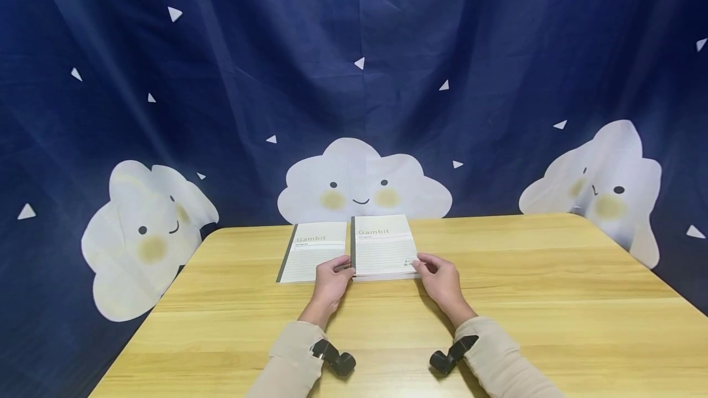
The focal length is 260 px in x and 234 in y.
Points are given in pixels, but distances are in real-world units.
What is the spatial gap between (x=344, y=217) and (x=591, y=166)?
623mm

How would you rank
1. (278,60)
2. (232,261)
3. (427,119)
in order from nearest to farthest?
(278,60) < (427,119) < (232,261)

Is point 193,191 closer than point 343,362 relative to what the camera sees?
No

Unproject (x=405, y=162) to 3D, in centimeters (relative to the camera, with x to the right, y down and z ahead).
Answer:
(11.8, -9.7, 62.1)

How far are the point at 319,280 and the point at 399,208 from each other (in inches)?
12.52

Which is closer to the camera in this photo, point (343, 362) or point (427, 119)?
point (343, 362)

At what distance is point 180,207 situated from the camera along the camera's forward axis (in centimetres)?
65.5

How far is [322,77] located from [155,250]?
1.715 ft

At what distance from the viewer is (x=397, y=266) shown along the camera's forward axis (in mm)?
542

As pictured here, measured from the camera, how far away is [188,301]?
52.7 cm

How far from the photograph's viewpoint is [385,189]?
664mm

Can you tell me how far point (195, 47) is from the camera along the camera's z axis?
0.479 m

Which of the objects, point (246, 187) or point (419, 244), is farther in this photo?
point (246, 187)

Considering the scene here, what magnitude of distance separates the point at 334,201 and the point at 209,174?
1.047 feet

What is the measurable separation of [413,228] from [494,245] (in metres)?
0.184

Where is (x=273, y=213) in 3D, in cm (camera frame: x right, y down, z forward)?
(-22.7, 4.7, 70.9)

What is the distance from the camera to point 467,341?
376mm

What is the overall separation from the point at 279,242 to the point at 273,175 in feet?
0.623

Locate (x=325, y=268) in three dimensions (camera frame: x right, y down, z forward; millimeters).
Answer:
(-59, 148, 491)

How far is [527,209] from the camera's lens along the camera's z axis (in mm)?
683

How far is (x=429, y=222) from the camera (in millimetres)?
673

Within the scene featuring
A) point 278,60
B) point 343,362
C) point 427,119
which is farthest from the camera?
point 427,119

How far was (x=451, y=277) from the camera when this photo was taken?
0.463m
